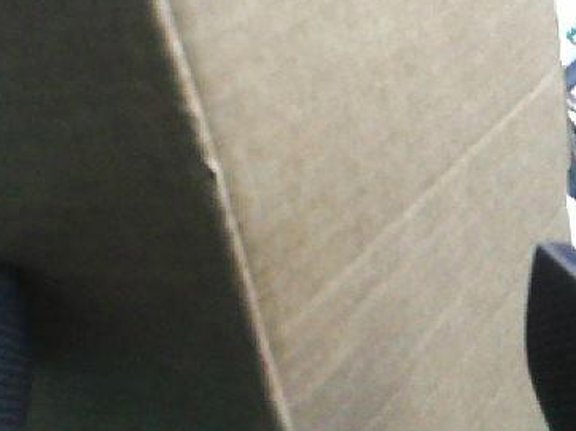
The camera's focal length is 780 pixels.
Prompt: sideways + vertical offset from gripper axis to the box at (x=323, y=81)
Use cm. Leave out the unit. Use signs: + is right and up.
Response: 0.7, 3.2

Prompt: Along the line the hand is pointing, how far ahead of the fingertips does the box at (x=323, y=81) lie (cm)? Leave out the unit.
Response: 1.4

